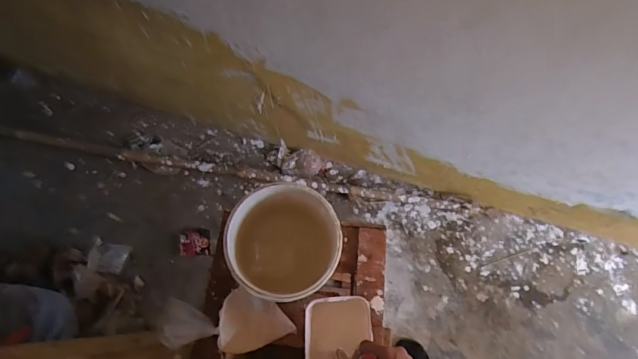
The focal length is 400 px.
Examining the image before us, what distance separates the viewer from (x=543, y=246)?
1.341 meters

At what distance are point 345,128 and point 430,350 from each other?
743 millimetres

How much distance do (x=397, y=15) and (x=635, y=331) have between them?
4.115 ft

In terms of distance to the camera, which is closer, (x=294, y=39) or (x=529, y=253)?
(x=294, y=39)

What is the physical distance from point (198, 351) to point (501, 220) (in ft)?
3.512

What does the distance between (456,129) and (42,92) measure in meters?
1.495

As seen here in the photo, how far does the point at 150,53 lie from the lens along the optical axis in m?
1.171

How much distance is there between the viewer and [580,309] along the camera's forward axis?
1.277m

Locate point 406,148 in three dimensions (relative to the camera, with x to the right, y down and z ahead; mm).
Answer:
(256, -90, 1176)

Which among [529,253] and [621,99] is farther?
[529,253]

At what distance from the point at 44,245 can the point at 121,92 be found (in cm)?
56.4

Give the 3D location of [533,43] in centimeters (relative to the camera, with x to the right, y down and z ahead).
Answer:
(37.4, -23.8, 70.7)

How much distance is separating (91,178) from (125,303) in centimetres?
46.8

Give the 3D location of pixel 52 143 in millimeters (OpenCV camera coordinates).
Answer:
(-930, -126, 1412)

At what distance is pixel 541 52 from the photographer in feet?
2.355

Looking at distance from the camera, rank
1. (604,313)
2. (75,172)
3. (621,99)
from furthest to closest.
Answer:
(75,172) > (604,313) > (621,99)

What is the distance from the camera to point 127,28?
1052mm

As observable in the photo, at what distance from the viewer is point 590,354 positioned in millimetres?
1247

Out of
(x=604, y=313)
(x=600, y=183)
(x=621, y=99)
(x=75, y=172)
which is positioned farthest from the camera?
(x=75, y=172)

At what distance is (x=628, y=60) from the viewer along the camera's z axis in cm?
67.1

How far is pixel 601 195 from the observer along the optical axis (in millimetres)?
1067

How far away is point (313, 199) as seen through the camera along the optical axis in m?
0.674

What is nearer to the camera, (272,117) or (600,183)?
(600,183)
